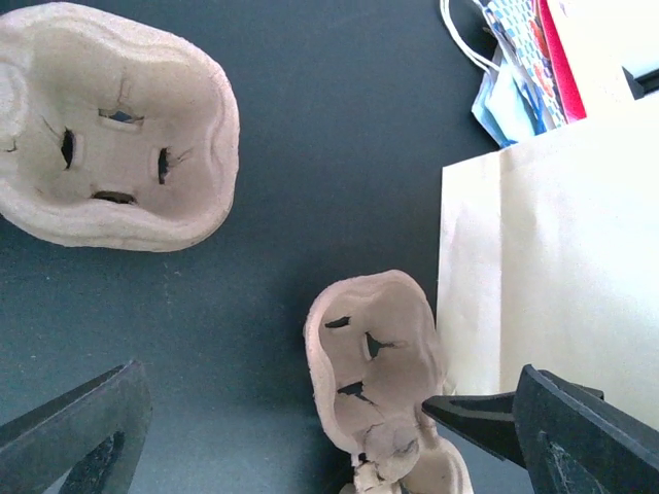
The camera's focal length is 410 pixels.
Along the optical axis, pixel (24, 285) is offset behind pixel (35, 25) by 1.1 in.
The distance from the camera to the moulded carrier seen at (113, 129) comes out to 8.4 in.
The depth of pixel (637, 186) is 9.8 in.
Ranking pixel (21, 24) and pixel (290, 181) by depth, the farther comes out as pixel (290, 181).
